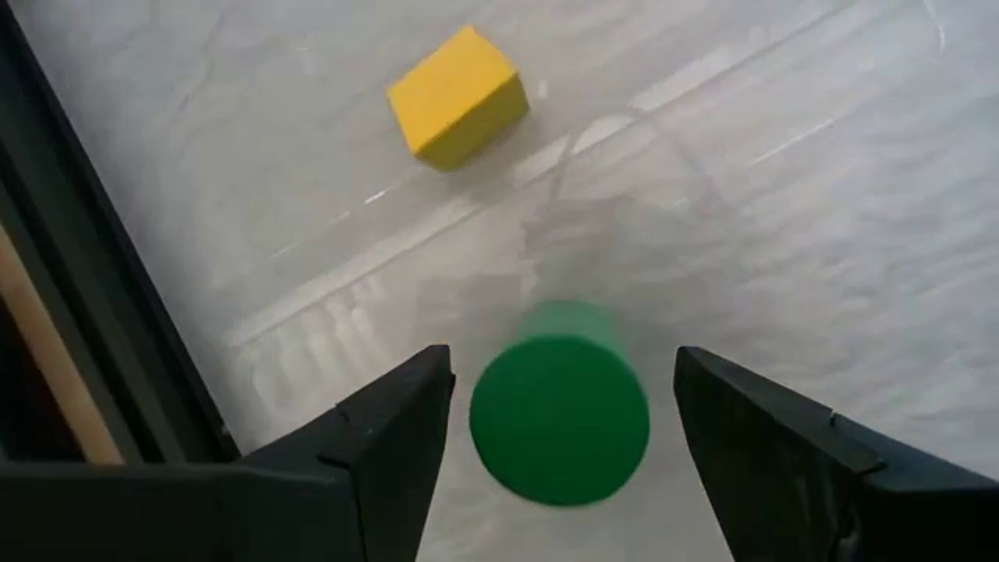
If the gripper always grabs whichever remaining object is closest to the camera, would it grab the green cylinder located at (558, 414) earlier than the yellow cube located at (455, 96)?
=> yes
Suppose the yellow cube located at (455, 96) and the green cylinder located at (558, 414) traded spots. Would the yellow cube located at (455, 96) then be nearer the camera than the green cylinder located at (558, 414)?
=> yes
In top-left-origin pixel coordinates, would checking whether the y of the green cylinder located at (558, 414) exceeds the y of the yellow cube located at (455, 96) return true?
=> yes
